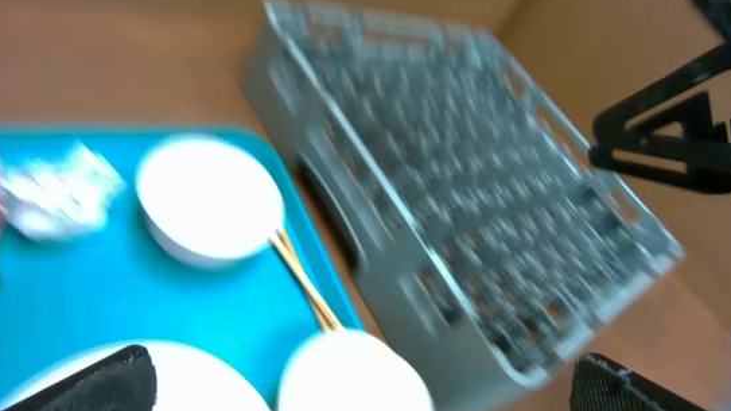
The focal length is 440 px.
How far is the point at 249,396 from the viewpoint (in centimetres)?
31.6

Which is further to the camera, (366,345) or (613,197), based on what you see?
(613,197)

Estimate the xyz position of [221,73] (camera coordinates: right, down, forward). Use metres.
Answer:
(-0.183, -0.168, 0.557)

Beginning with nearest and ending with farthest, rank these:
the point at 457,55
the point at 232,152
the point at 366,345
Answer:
the point at 366,345 → the point at 232,152 → the point at 457,55

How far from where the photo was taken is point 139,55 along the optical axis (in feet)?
1.663

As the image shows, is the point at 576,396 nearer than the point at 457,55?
Yes

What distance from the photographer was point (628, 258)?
636 mm

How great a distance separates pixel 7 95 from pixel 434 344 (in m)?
0.451

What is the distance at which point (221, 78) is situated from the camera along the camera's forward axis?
0.550m

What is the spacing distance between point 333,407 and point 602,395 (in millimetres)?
273

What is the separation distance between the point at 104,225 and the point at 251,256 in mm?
125

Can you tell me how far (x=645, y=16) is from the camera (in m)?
0.806

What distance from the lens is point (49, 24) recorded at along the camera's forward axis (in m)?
0.472

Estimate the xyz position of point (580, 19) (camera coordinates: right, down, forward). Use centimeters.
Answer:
(43.9, -37.9, 89.4)

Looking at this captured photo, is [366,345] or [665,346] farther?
[665,346]

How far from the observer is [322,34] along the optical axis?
0.588 metres

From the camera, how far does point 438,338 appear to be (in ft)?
1.278

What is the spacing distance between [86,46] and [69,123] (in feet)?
0.403

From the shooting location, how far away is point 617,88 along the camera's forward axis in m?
0.857

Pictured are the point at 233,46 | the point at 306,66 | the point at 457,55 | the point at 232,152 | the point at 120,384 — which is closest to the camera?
the point at 120,384

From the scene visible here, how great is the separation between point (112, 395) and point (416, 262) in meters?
0.332

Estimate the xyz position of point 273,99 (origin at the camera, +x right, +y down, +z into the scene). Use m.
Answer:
(-0.108, -0.125, 0.516)

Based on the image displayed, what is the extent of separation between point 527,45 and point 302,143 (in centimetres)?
72.6
